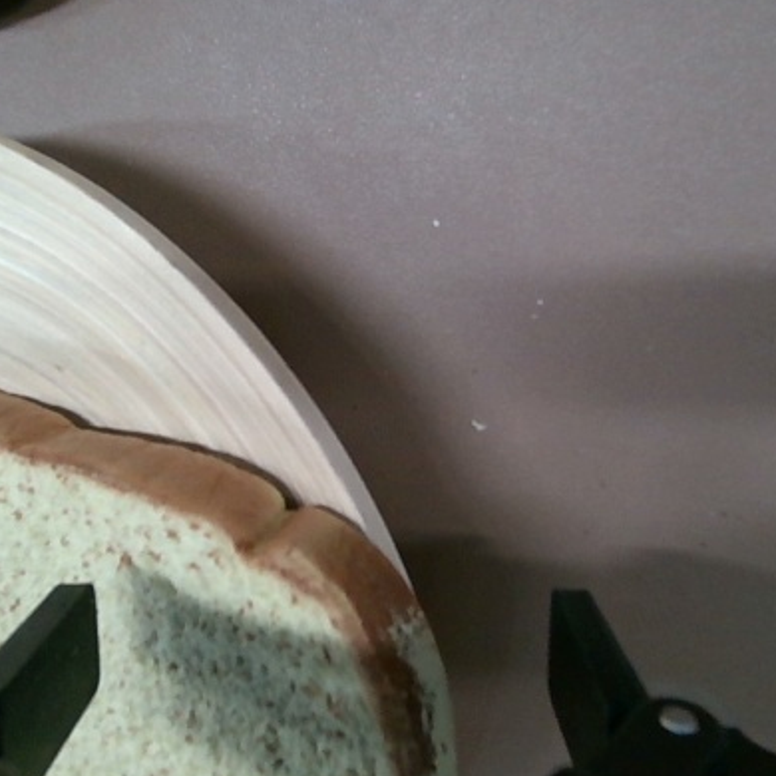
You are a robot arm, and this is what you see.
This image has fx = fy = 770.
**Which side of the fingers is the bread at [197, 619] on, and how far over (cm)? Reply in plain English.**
Should be 2.2 cm left.

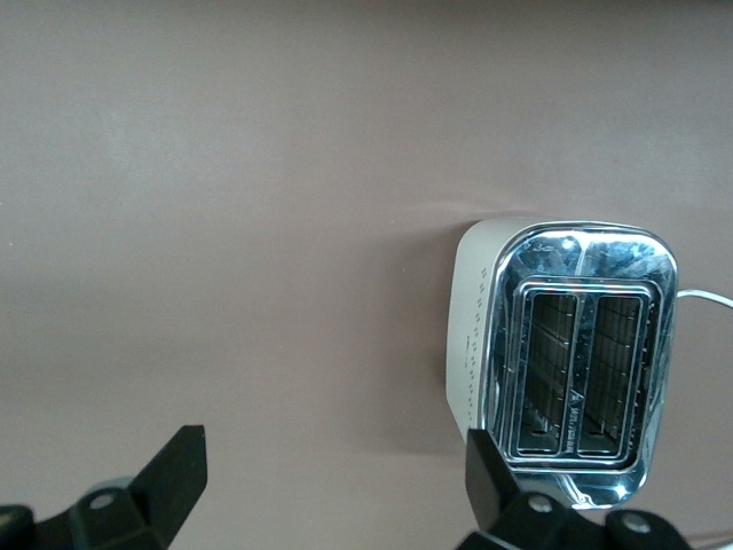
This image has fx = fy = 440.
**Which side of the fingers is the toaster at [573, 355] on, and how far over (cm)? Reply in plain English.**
Should be 17.8 cm right.

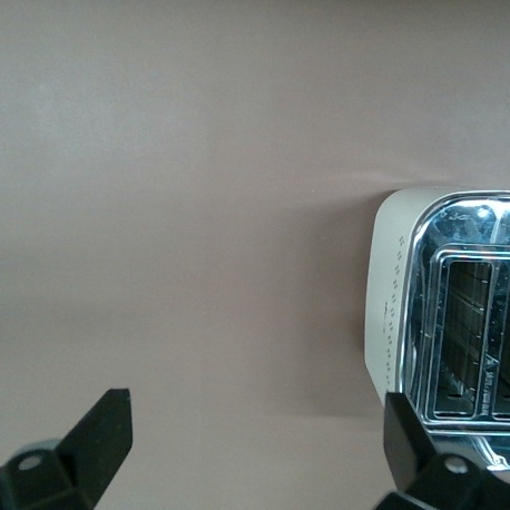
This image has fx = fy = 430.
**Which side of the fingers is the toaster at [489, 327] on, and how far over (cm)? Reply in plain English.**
Should be 17.8 cm right.

